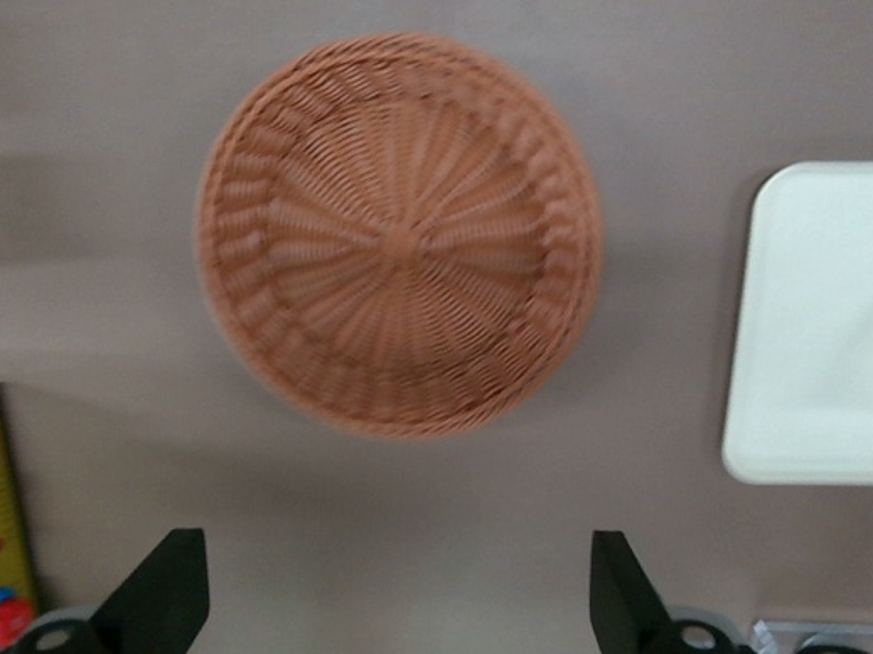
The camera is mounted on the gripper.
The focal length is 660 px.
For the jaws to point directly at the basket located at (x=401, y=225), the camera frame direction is up.
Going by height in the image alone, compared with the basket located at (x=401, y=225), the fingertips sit lower.
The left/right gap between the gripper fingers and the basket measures 2.5 cm left.
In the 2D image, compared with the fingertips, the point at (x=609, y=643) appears lower.
